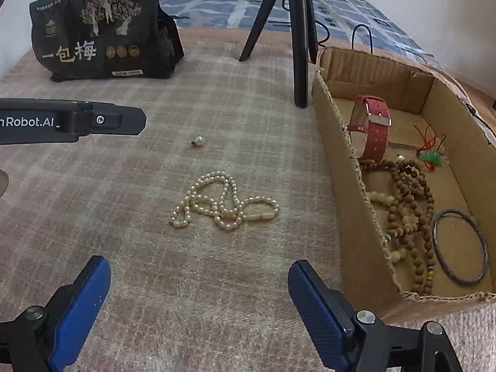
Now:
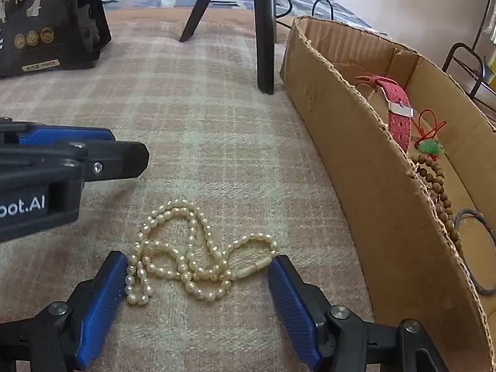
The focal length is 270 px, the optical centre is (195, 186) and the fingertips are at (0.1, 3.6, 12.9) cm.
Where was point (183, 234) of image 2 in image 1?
[219, 191]
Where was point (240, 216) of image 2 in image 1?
[258, 186]
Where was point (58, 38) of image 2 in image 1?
[142, 54]
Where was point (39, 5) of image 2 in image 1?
[127, 27]
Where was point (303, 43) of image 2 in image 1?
[316, 71]
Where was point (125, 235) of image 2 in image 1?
[183, 188]
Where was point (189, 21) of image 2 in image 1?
[246, 44]
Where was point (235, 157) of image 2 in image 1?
[263, 150]
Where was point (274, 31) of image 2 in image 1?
[310, 57]
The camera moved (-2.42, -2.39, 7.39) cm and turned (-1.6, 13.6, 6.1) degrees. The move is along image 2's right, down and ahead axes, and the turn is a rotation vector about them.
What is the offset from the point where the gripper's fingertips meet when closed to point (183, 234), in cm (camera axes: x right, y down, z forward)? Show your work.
In image 1: (219, 191)
Lens distortion: small
Without the rotation = (219, 191) rotated by (1.6, -13.6, -6.1) degrees = (155, 184)
Parallax in y = 184 - 234 = -50 px
Pixels from centre = 184 - 186 = -2 px
Depth = (focal length * move down - pixels from centre * move ahead) / parallax = (270 * (-2.39) - (-2) * 7.39) / (-50) = (-645.3 - (-14.78)) / (-50) = -630.52 / (-50) = 12.6 cm
Right of the camera = (x - centre x) * depth / focal length = (183 - 195) * 12.6 / 270 = -0.6 cm
Down from the camera = (y - centre y) * depth / focal length = (234 - 186) * 12.6 / 270 = 2.2 cm
From the fingertips = (right, down, depth) - fingertips = (-0.6, 2.2, 12.6) - (0.1, 3.6, 12.9) = (-0.7, -1.4, -0.3) cm
If I closed now, would that point be between the fingertips? maybe
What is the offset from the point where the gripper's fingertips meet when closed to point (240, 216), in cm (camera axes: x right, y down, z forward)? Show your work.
In image 1: (258, 186)
Lens distortion: small
Without the rotation = (258, 186) rotated by (1.6, -13.6, -6.1) degrees = (192, 175)
Parallax in x = 192 - 240 = -48 px
Pixels from centre = 192 - 195 = -3 px
Depth = (focal length * move right - pixels from centre * move ahead) / parallax = (270 * (-2.42) - (-3) * 7.39) / (-48) = (-653.4 - (-22.17)) / (-48) = -631.23 / (-48) = 13.2 cm
Right of the camera = (x - centre x) * depth / focal length = (240 - 195) * 13.2 / 270 = 2.2 cm
Down from the camera = (y - centre y) * depth / focal length = (216 - 186) * 13.2 / 270 = 1.5 cm
From the fingertips = (right, down, depth) - fingertips = (2.2, 1.5, 13.2) - (0.1, 3.6, 12.9) = (2.1, -2.1, 0.3) cm
If I closed now, would that point be between the fingertips? no
